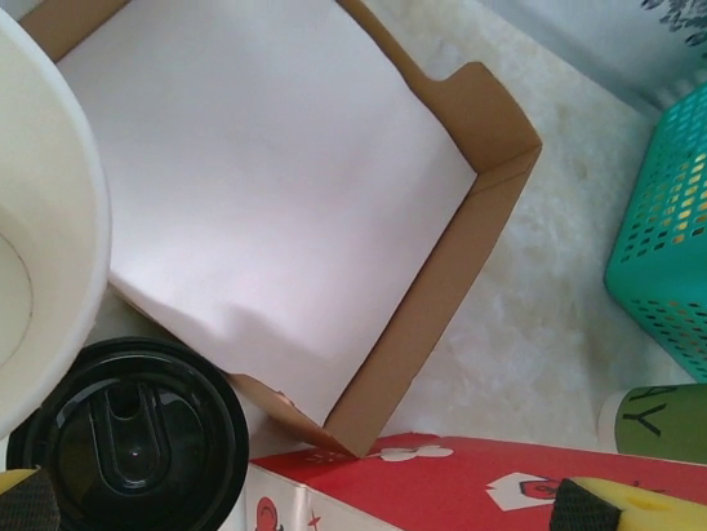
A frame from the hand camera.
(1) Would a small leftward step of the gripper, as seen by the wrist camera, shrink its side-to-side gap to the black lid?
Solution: yes
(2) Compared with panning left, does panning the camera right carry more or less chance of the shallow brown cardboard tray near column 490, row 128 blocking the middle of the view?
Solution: more
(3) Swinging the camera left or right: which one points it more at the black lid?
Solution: left
